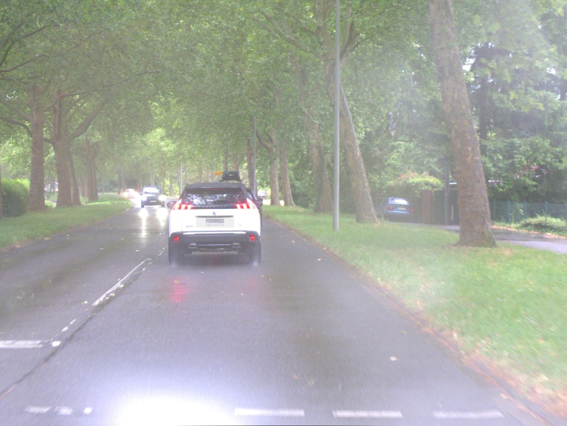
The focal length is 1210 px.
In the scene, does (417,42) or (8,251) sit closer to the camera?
(8,251)

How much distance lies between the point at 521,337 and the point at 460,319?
68.0 inches

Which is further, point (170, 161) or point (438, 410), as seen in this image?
point (170, 161)

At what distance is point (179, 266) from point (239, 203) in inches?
64.1

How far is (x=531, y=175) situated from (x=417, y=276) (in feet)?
108

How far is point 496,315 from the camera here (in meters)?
12.5

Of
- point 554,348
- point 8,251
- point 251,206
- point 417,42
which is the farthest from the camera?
point 417,42

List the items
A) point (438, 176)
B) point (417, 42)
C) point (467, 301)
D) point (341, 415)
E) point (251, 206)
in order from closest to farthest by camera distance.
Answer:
point (341, 415) → point (467, 301) → point (251, 206) → point (417, 42) → point (438, 176)

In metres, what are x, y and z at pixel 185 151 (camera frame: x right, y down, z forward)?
(-1.78, -1.11, 22.00)

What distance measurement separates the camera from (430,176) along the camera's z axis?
217 ft

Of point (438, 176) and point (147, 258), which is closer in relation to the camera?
point (147, 258)

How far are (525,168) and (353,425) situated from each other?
42959mm

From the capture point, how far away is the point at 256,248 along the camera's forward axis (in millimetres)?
22204

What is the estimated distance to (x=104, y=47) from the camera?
4817 cm

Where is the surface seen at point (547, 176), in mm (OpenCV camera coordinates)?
(11386, -1569, 52407)

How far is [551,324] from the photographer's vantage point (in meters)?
11.8

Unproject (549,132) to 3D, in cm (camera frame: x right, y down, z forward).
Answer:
(1078, -324, 4930)

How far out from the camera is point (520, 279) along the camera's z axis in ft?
55.8

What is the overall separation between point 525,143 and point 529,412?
4247 cm

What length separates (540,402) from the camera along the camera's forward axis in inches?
334

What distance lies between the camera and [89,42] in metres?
47.6

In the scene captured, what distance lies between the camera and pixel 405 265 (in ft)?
63.1

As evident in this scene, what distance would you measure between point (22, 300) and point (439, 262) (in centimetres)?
763
